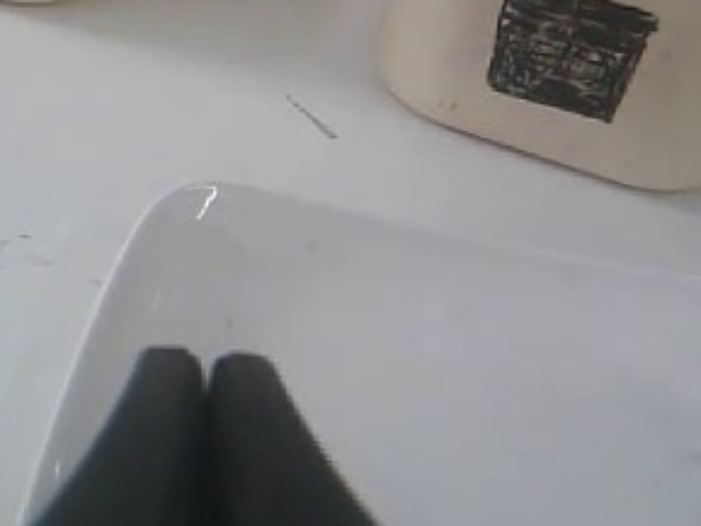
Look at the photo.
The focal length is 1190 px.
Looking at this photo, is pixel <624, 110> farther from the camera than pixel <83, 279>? Yes.
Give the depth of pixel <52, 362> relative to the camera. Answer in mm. Around 369 mm.
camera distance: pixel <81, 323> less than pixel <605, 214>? Yes.
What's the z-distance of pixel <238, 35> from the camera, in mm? Depth: 552 mm.
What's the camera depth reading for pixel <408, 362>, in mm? Close to 398 mm.
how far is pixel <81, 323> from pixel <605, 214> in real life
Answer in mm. Approximately 216 mm.
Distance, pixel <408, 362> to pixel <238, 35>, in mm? roughly 218 mm
